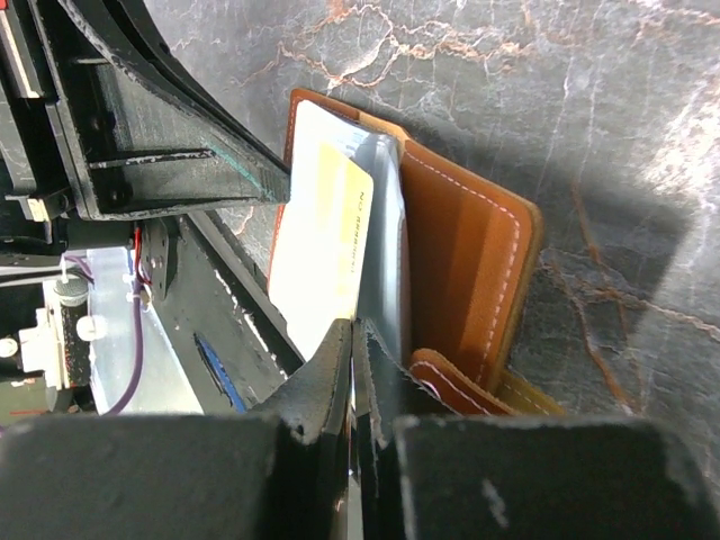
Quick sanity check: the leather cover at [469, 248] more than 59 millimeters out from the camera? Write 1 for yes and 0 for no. 1
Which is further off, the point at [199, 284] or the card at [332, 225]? point at [199, 284]
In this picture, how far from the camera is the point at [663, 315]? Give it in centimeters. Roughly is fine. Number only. 11
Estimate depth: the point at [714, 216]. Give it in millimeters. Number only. 97
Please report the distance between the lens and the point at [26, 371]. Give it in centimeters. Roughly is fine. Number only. 127
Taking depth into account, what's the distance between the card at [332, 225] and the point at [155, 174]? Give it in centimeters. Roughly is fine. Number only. 9
